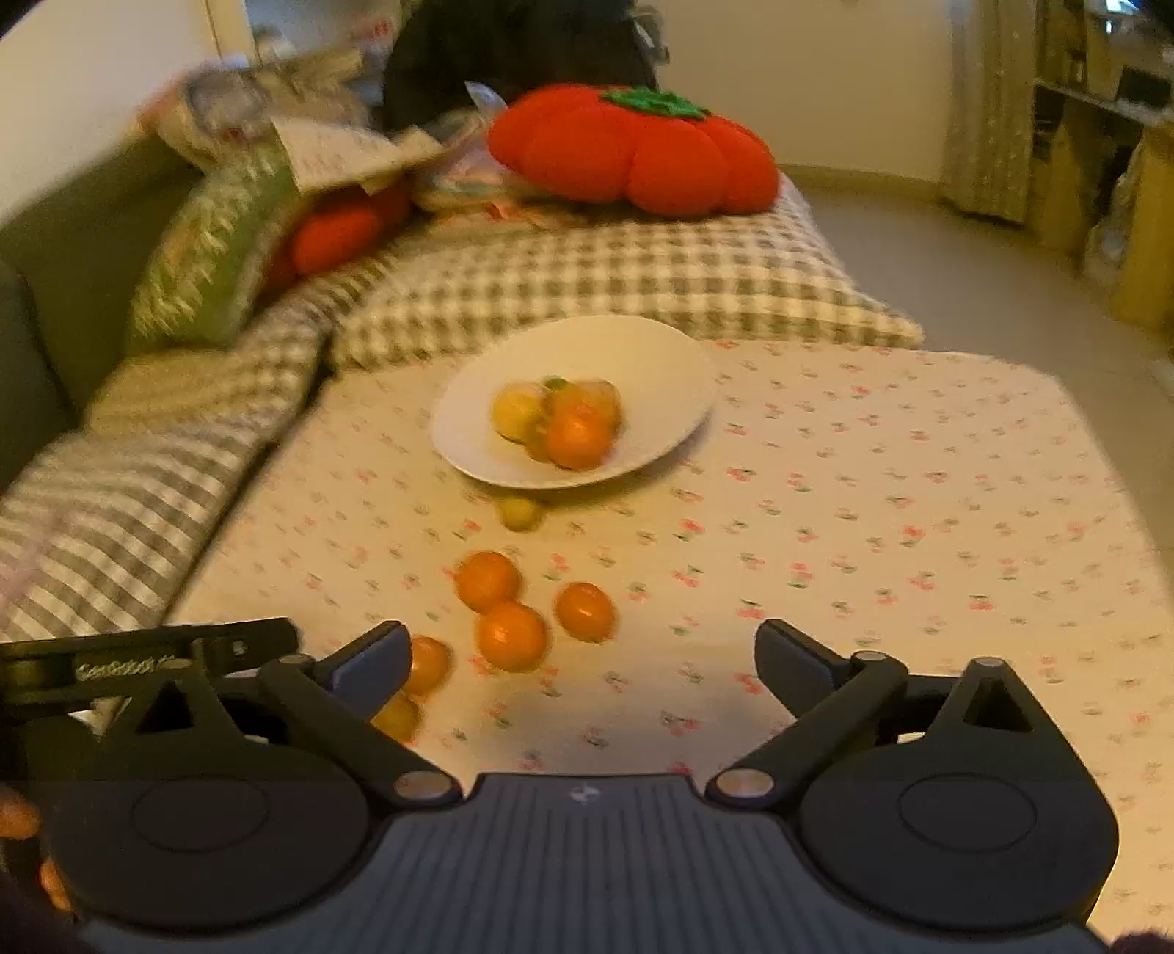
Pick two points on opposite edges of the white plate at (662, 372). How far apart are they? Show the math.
True span ≈ 21.3 cm
Edges: (433, 436), (712, 368)
Apparent span = √((712 - 433)² + (436 - 368)²) = 287 px
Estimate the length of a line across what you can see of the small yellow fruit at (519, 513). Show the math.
True span ≈ 3.1 cm
Edges: (497, 513), (544, 513)
Apparent span = 544 - 497 = 47 px
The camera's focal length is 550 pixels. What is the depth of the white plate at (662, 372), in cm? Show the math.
Depth = focal length · true span / apparent span = 550 · 21.3 / 287 = 40.8 cm
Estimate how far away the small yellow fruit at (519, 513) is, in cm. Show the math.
Depth = focal length · true span / apparent span = 550 · 3.1 / 47 = 36.3 cm
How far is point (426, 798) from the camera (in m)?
0.052
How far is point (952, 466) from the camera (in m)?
0.347
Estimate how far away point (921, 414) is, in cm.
39.0
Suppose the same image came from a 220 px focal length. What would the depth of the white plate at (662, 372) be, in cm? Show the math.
Depth = focal length · true span / apparent span = 220 · 21.3 / 287 = 16.3 cm
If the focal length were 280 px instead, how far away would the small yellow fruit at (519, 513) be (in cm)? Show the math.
Depth = focal length · true span / apparent span = 280 · 3.1 / 47 = 18.5 cm
